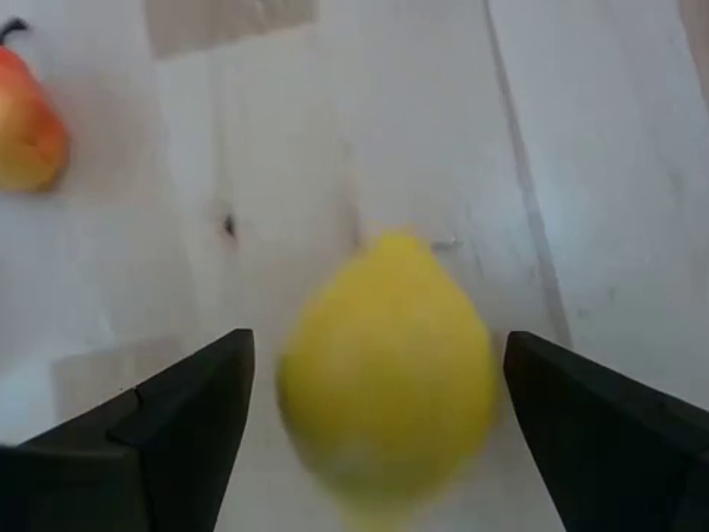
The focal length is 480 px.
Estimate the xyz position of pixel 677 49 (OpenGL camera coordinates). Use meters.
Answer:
(0.078, 0.053, -0.119)

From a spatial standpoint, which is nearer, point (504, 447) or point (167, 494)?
point (167, 494)

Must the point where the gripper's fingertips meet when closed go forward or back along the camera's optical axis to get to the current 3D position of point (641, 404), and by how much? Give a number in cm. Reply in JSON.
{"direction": "back", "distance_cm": 4.0}

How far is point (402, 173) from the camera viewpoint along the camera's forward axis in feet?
0.399

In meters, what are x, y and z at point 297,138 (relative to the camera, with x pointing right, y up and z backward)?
(-0.015, 0.033, -0.124)

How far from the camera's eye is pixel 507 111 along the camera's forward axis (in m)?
0.121

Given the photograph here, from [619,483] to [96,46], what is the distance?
0.156 meters

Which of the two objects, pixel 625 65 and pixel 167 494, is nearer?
pixel 167 494

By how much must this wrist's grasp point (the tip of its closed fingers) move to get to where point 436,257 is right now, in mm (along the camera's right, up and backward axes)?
(14, 21, -10)

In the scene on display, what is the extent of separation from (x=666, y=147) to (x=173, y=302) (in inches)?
5.05

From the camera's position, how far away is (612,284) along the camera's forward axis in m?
0.116

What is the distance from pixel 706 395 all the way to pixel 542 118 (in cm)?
7.5

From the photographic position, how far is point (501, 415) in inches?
4.58

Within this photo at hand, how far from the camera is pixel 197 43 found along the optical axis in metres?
0.128

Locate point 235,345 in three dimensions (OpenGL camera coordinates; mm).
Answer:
(-23, -16, -94)

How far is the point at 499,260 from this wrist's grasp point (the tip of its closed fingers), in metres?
0.037

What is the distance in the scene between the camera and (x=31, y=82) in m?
0.115

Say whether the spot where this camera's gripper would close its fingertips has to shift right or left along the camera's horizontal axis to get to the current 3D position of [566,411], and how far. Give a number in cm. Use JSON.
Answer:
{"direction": "right", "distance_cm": 2.9}

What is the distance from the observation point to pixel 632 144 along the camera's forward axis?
0.118m

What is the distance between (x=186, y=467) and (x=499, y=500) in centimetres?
7.9

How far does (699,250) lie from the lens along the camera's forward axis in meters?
0.116

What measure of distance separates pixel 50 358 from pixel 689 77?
17.7 cm

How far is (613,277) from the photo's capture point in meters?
0.117

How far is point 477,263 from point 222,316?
6.6 centimetres

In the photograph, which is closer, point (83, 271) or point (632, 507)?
point (632, 507)
